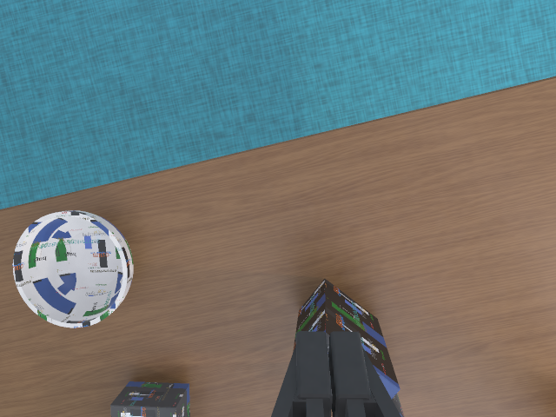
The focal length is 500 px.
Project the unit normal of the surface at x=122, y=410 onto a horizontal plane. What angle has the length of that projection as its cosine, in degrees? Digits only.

88

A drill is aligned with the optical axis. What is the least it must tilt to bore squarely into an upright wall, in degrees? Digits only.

81

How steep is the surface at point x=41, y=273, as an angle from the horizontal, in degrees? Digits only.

64

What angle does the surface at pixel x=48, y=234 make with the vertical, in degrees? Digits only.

26

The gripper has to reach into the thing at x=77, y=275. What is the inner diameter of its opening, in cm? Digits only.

12

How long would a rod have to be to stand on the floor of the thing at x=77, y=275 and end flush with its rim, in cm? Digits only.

5

